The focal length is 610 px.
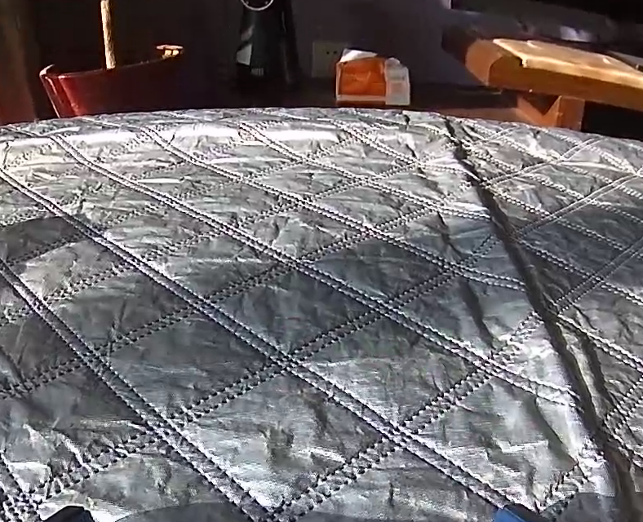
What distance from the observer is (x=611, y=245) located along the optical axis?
0.312 metres

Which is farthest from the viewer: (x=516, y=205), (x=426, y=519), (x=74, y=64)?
(x=74, y=64)

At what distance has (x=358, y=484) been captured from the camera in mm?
160

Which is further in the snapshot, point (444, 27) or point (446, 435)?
point (444, 27)

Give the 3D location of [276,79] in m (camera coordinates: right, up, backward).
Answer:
(-0.081, 0.346, -1.116)

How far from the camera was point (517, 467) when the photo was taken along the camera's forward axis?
6.55 inches

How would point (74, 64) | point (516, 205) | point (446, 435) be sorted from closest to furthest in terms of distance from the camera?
point (446, 435) < point (516, 205) < point (74, 64)

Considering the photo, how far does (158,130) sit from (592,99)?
2.441 ft

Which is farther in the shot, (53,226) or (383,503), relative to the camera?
(53,226)

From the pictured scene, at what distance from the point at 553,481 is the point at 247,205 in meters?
0.221

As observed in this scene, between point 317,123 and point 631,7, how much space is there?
0.864 meters

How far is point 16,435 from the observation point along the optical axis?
0.171 metres

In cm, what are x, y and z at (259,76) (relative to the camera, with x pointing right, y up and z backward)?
(-11.3, 35.2, -110.9)

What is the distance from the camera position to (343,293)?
250 millimetres

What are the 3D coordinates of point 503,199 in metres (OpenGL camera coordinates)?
(0.107, 0.039, -0.350)

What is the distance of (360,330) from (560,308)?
0.298 feet

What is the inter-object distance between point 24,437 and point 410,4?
1.280 m

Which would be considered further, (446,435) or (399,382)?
(399,382)

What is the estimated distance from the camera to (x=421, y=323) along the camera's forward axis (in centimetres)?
23.4

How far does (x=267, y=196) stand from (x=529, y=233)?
14.4 cm

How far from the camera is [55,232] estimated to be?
0.301 metres

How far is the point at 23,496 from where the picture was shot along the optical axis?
5.86 inches

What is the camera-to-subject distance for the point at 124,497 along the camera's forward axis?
0.497 feet
